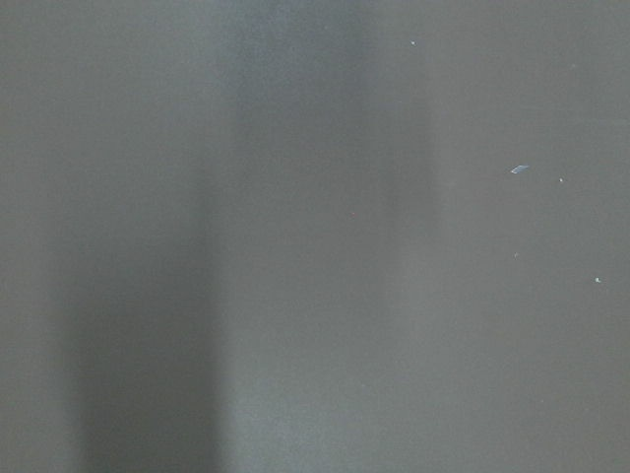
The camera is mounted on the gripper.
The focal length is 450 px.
(1) Less than 72 cm between the lens and point (68, 277)? Return a boolean.
Solution: True
(2) Say the depth of point (426, 234).
Solution: 32.7 cm
(3) What's the camera's distance to point (321, 331)?
Solution: 31.9 cm
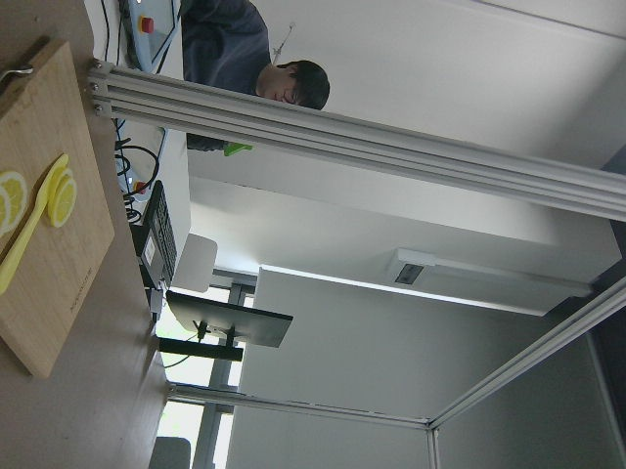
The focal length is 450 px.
(4) Less than 190 cm between the lens and point (247, 310)? Return a boolean.
Solution: True
(5) Say the depth of point (67, 352).
Solution: 66.3 cm
(6) What's the camera's distance to point (420, 278)?
Solution: 312.3 cm
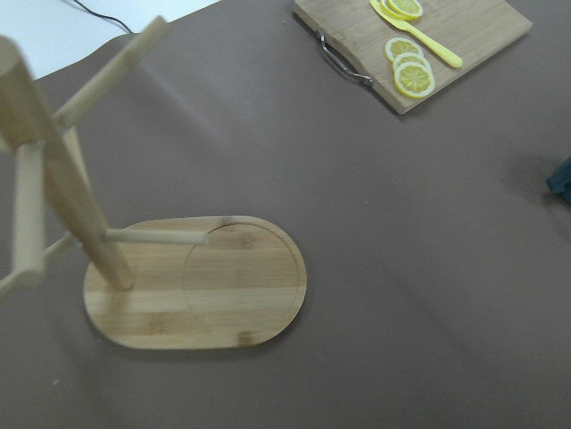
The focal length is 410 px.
(7) Less than 120 cm between the lens and point (539, 243)? Return a boolean.
Solution: True
(8) Say the depth of point (186, 121).
Solution: 51.1 cm
(9) What's the camera's distance to point (302, 29)?
Solution: 61.3 cm
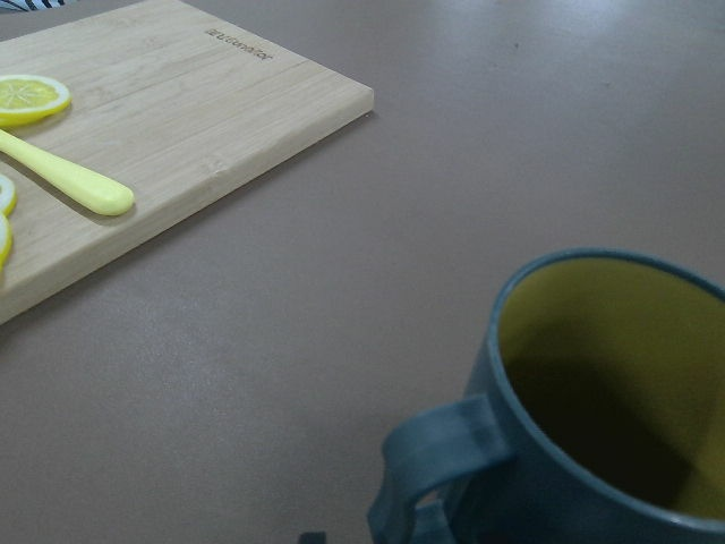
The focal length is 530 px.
(10) Less than 40 cm between the lens and point (327, 212)? Return a boolean.
Solution: True
(11) Say the depth of point (587, 200).
Solution: 33.7 cm
(12) What's the camera's distance to point (176, 30)?
Solution: 42.5 cm
